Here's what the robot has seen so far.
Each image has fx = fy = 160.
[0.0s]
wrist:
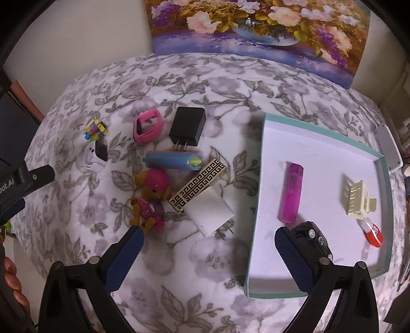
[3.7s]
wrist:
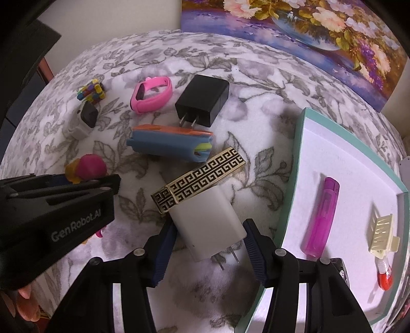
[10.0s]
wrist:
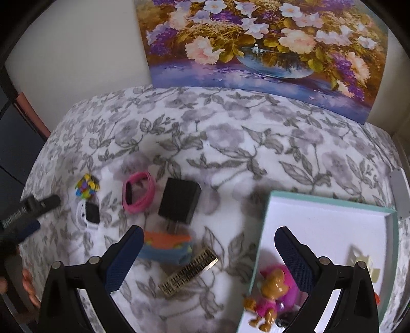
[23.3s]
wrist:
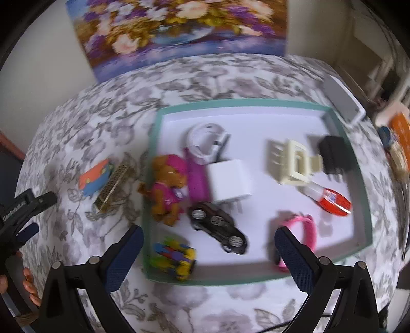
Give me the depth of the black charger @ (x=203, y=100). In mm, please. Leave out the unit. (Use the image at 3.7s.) 139
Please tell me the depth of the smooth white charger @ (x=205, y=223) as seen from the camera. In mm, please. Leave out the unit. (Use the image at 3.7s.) 101
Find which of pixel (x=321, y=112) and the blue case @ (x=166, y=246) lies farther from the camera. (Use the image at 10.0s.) pixel (x=321, y=112)
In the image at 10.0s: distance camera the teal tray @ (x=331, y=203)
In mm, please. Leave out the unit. 164
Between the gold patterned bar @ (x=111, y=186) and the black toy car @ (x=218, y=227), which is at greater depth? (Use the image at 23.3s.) gold patterned bar
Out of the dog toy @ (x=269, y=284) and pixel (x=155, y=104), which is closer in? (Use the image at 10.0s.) dog toy @ (x=269, y=284)
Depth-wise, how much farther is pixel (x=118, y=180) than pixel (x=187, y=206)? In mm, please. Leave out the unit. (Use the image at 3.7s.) 26
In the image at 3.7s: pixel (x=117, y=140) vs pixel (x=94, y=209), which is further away pixel (x=117, y=140)
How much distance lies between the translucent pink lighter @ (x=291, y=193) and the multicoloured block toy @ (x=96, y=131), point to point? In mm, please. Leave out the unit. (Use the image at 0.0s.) 330
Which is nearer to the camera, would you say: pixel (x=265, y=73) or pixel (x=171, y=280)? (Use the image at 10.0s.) pixel (x=171, y=280)
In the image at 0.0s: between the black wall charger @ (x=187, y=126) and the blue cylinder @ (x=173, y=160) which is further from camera black wall charger
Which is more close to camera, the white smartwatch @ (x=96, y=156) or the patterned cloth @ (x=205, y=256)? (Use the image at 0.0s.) patterned cloth
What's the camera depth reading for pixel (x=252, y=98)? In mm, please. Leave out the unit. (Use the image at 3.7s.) 171
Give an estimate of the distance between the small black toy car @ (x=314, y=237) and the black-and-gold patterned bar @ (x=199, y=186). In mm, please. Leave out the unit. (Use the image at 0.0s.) 148
